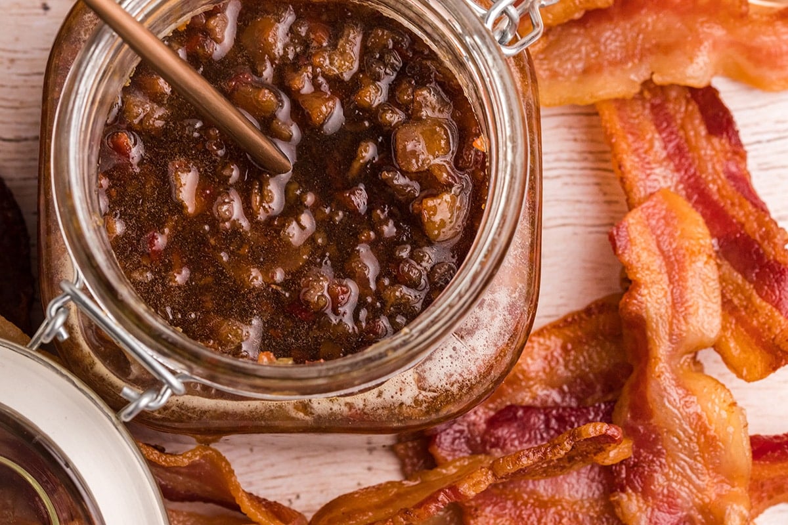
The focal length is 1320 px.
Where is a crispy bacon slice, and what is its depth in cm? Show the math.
Location: (569, 362)
Endpoints: (482, 414), (619, 331)
Size in the image = √((619 − 482)² + (414 − 331)²) = 160 px
Actual size ≈ 3.8 cm
Depth = focal length × actual size / size in the image = 1320 × 3.8 / 160 = 31.4 cm
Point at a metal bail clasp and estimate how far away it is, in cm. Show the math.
Location: (121, 338)
Endpoints: (51, 300), (168, 398)
Size in the image = √((168 − 51)² + (398 − 300)²) = 153 px
Actual size ≈ 2.9 cm
Depth = focal length × actual size / size in the image = 1320 × 2.9 / 153 = 25.0 cm
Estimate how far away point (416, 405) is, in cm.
27.2
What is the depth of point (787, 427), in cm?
32.1
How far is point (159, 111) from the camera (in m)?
0.255
